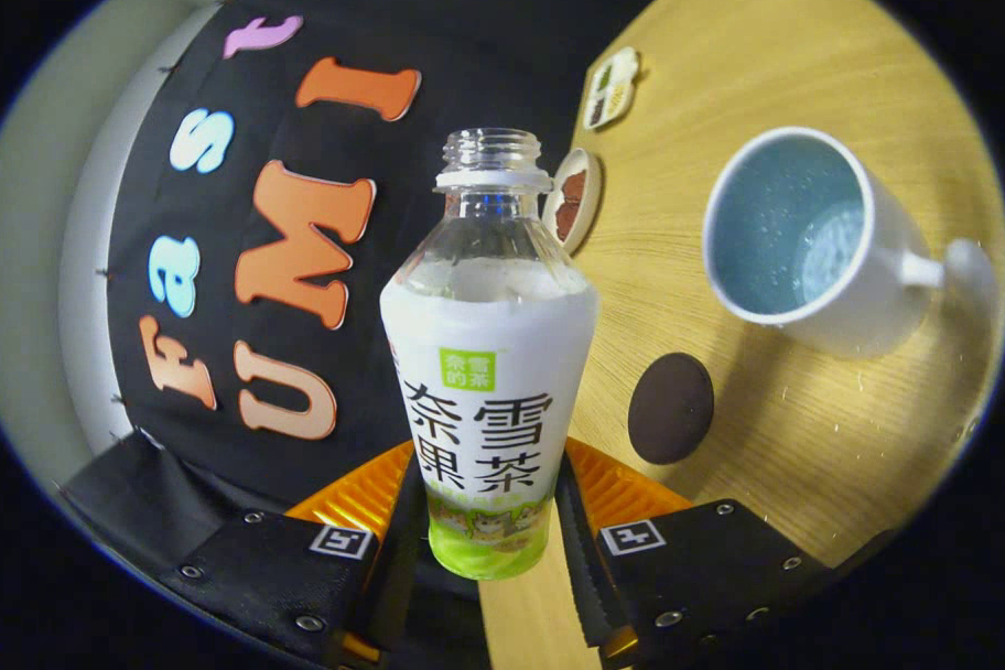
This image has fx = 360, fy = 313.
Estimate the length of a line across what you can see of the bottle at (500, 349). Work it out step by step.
True span ≈ 5.2 cm
Edges: (397, 372), (594, 330)
Span in pixels = √((594 - 397)² + (372 - 330)²) = 201 px
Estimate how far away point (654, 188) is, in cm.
34.1
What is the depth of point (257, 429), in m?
0.72
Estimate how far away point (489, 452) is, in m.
0.09
